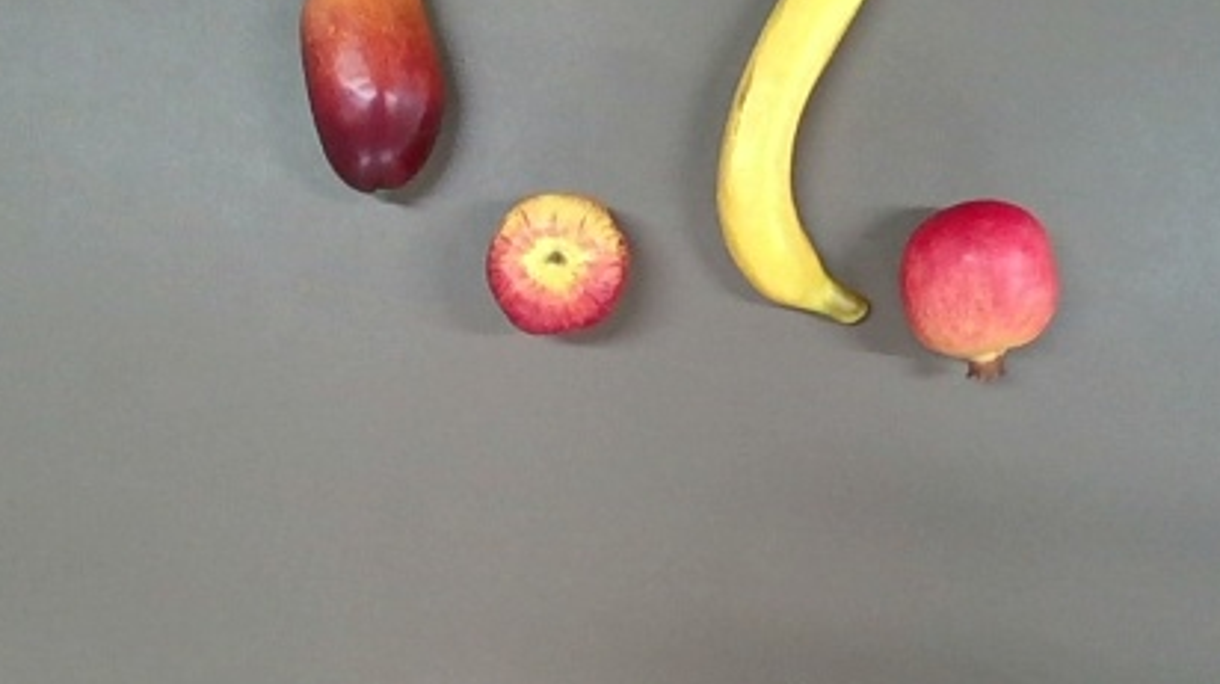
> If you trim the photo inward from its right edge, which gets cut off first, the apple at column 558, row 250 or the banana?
The banana.
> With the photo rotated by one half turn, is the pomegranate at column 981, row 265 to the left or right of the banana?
Left.
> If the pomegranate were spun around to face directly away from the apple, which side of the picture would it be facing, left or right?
Right.
